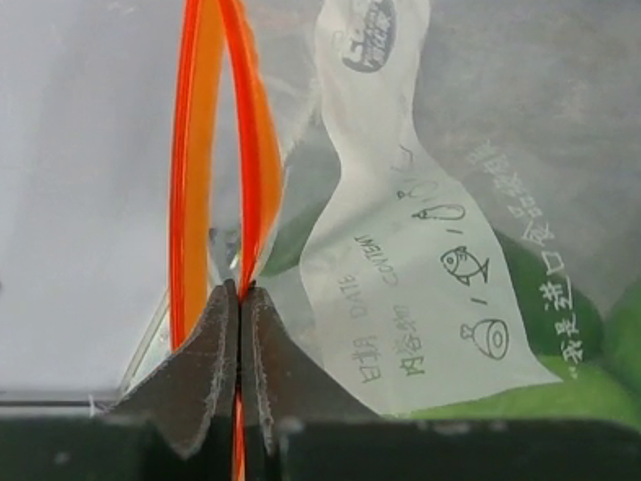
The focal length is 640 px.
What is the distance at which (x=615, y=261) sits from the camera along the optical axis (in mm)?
331

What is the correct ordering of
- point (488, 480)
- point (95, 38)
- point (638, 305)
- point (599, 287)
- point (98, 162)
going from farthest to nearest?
point (98, 162)
point (95, 38)
point (599, 287)
point (638, 305)
point (488, 480)

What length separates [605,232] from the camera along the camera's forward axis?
336 mm

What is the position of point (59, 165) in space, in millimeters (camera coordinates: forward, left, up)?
(572, 244, 70)

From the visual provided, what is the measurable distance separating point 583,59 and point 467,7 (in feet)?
0.327

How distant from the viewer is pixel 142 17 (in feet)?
1.676

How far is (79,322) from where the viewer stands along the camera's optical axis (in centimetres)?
71.7

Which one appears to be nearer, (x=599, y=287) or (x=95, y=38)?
(x=599, y=287)

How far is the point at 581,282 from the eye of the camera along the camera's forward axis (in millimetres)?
343

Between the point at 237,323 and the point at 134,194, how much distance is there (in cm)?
54.6

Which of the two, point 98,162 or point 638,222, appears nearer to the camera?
point 638,222

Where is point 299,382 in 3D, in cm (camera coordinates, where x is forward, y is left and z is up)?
(8.9, 0.3, -2.0)

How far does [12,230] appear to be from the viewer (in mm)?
598

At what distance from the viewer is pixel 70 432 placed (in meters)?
0.033

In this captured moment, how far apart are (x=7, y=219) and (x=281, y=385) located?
1.903 ft

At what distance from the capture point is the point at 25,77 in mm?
503

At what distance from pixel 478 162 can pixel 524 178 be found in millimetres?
35
